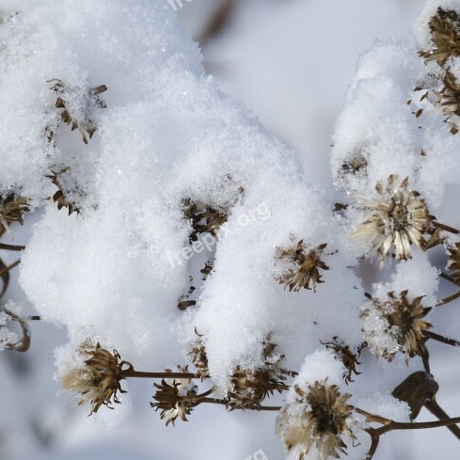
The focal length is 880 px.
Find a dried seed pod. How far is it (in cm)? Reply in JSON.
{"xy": [392, 219], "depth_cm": 11.1}
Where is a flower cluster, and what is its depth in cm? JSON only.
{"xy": [325, 443], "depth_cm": 11.1}
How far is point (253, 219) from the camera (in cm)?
12.1
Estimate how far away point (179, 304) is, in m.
0.128
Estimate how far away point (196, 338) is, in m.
0.122
